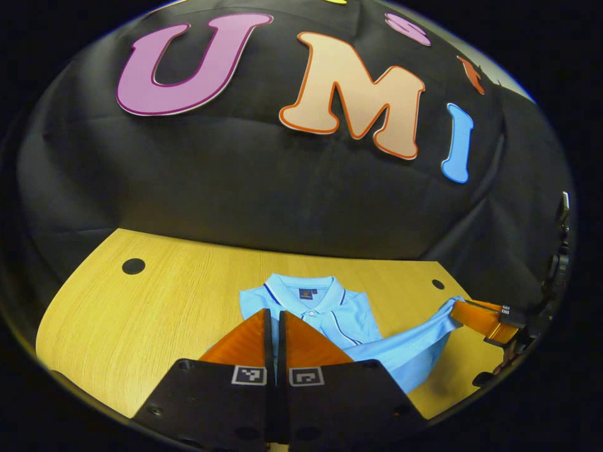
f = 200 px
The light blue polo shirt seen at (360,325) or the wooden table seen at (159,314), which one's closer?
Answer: wooden table
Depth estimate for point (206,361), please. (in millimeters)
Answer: 60
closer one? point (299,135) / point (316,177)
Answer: point (299,135)
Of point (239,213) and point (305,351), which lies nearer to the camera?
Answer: point (305,351)
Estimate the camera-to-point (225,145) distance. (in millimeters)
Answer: 321
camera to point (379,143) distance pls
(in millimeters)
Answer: 368
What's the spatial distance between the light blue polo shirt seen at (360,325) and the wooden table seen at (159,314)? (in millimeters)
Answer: 350
